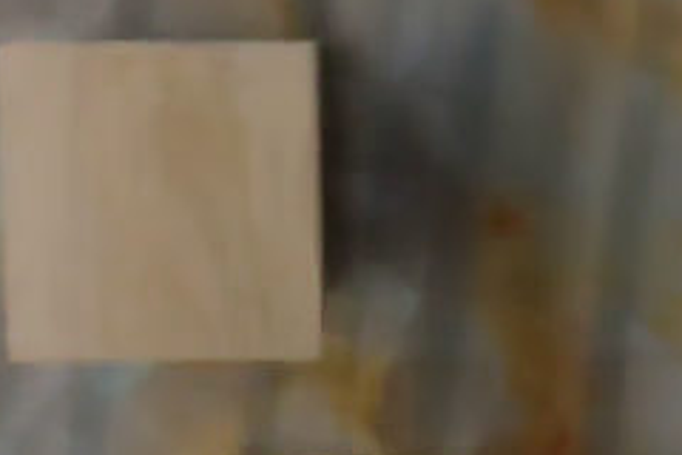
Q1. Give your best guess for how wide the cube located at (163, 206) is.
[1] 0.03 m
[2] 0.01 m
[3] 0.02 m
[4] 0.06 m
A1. [4]

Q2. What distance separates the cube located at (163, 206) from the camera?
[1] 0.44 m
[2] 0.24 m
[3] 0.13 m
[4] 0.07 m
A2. [2]

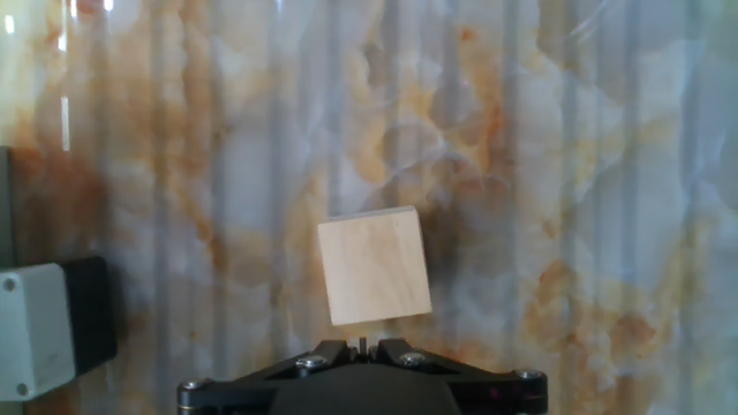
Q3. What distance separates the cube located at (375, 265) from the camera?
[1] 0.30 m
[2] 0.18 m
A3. [1]

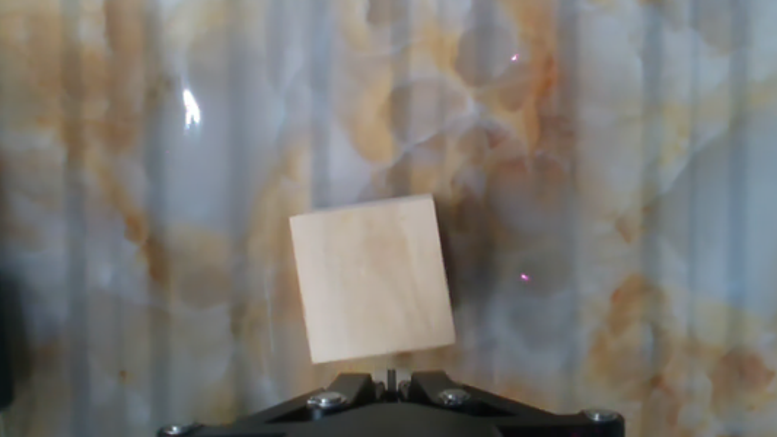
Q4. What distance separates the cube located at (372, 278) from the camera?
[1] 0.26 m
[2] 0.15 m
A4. [1]

